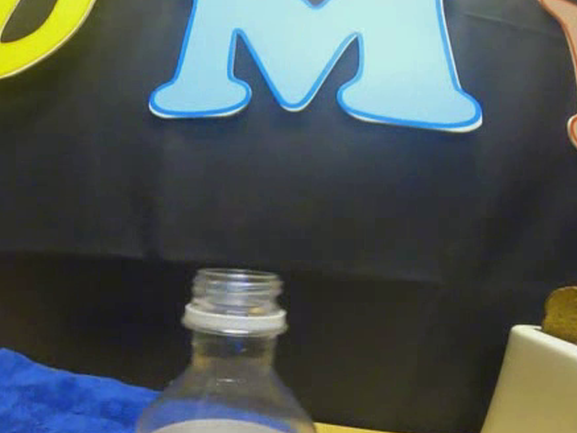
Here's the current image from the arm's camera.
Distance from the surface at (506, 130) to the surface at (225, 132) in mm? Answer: 297 millimetres
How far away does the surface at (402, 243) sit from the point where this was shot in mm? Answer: 398 millimetres
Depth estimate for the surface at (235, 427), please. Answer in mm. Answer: 93 millimetres
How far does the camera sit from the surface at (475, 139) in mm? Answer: 410 millimetres
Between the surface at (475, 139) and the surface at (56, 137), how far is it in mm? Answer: 479 millimetres
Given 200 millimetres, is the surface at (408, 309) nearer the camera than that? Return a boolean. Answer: False
